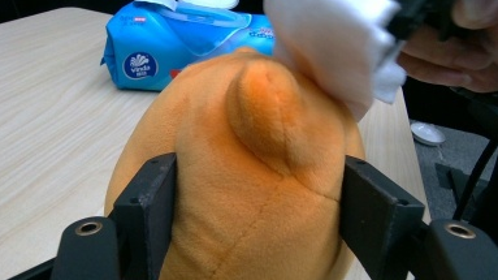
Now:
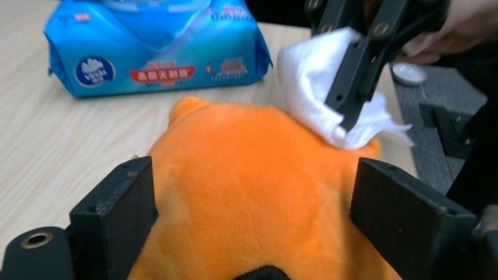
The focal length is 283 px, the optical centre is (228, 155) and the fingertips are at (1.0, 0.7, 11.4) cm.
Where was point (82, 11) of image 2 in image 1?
[140, 14]
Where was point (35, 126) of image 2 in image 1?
[79, 106]
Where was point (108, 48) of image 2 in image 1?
[157, 47]
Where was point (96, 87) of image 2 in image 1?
[138, 81]
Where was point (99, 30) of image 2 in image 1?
[152, 32]
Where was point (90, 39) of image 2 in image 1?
[143, 38]
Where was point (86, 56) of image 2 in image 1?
[136, 52]
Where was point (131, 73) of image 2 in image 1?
[172, 72]
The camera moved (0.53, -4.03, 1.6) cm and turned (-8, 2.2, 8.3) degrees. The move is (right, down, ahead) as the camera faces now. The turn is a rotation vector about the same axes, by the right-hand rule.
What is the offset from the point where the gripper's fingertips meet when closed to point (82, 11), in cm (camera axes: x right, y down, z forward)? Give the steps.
Match in image 1: (140, 14)
Lens distortion: small
With the camera's turn undone = (140, 14) rotated by (8, -2.2, -8.3) degrees = (96, -25)
Disparity in y = -25 - 11 = -36 px
Pixels from centre = -25 - 155 = -180 px
Depth = (focal length * move down - pixels from centre * move ahead) / disparity = (283 * (-4.03) - (-180) * 1.6) / (-36) = (-1140.49 - (-288)) / (-36) = -852.49 / (-36) = 23.7 cm
Right of the camera: about -12.4 cm
Down from the camera: about -12.2 cm
From the fingertips = (right, down, depth) - fingertips = (-12.4, -12.2, 23.7) - (1.0, 0.7, 11.4) = (-13.4, -12.9, 12.3) cm
Between the fingers? no
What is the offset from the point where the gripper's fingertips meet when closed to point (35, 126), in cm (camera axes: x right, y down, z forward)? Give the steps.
Match in image 1: (79, 106)
Lens distortion: small
With the camera's turn undone = (79, 106) rotated by (8, -2.2, -8.3) degrees = (51, 87)
Disparity in y = 87 - 126 = -39 px
Pixels from centre = 87 - 155 = -68 px
Depth = (focal length * move down - pixels from centre * move ahead) / disparity = (283 * (-4.03) - (-68) * 1.6) / (-39) = (-1140.49 - (-108.8)) / (-39) = -1031.69 / (-39) = 26.5 cm
Right of the camera: about -18.3 cm
Down from the camera: about -2.7 cm
From the fingertips = (right, down, depth) - fingertips = (-18.3, -2.7, 26.5) - (1.0, 0.7, 11.4) = (-19.3, -3.4, 15.1) cm
Between the fingers? no
